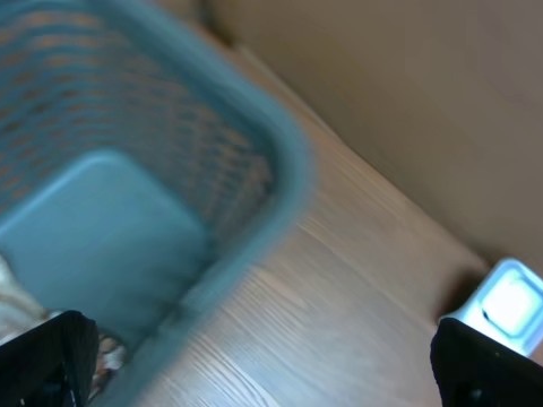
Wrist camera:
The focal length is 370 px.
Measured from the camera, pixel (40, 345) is 2.9 inches away.
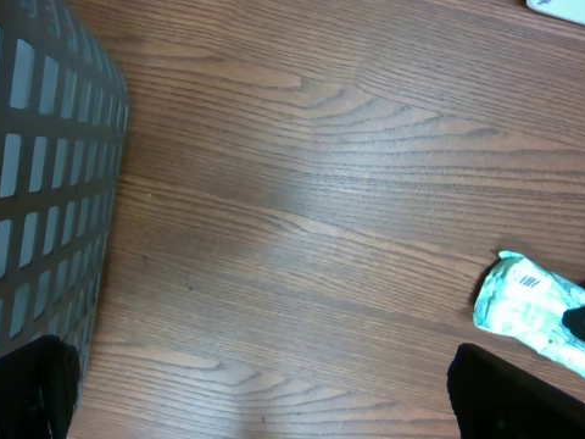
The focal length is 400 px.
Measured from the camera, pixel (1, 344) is 6.6 inches away.
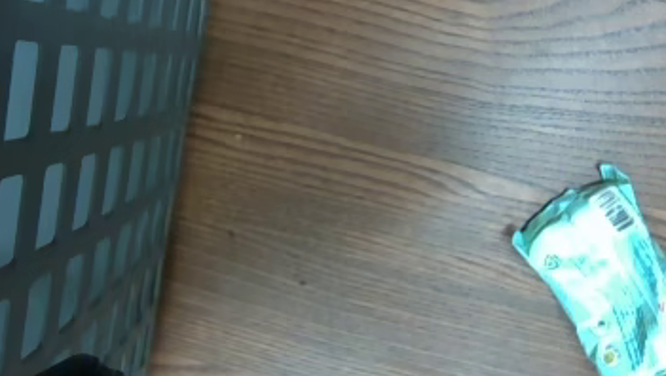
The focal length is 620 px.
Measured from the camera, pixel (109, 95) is 9.0 inches away.
